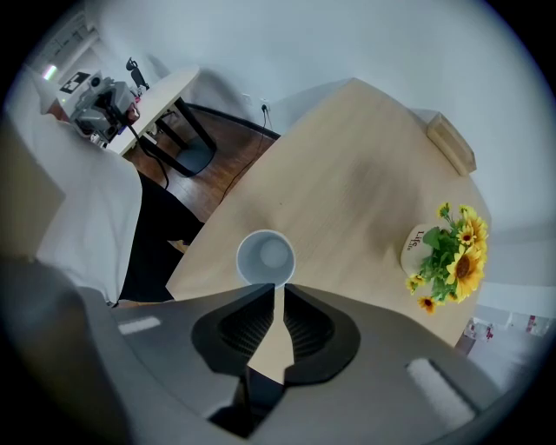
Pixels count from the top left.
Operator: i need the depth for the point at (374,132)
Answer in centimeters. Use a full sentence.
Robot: In camera coordinates, the point at (374,132) has a depth of 28.4 cm.
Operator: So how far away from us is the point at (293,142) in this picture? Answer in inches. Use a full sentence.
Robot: Along the camera's viewing axis, the point at (293,142) is 11.6 in out.
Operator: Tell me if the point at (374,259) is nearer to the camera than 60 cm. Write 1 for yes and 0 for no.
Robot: 1
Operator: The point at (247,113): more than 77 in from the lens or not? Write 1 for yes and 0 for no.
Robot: 0
